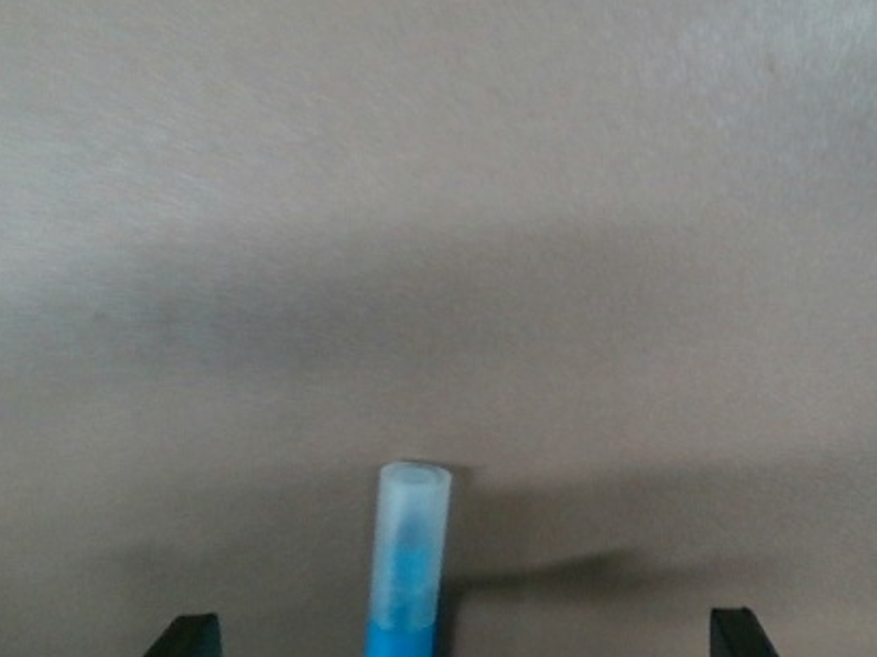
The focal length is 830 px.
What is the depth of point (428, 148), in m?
0.173
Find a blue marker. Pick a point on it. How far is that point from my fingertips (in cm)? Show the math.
Where the fingertips would meet: at (468, 628), depth ~ 16.4 cm
Blue marker: at (416, 493), depth ~ 18.3 cm
Ahead = object depth - fingertip depth = 18.3 - 16.4 = 1.9 cm
Right of the fingertips ~ -1.3 cm
Down from the fingertips ~ -2.3 cm
Straight-line distance = sqrt(ahead**2 + right**2 + down**2) = sqrt(1.9**2 + (-1.3)**2 + (-2.3)**2) = 3.3 cm
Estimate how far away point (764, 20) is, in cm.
16.2
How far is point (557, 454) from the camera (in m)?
0.183
